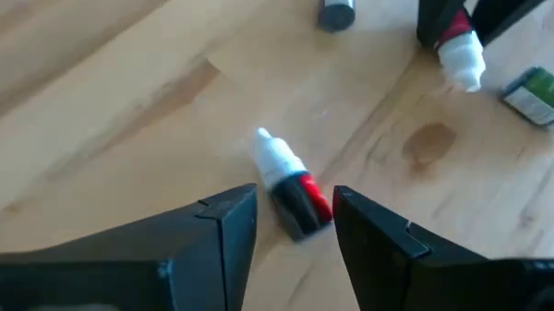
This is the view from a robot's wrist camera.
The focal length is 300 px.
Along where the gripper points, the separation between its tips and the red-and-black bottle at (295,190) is 1.6 cm.
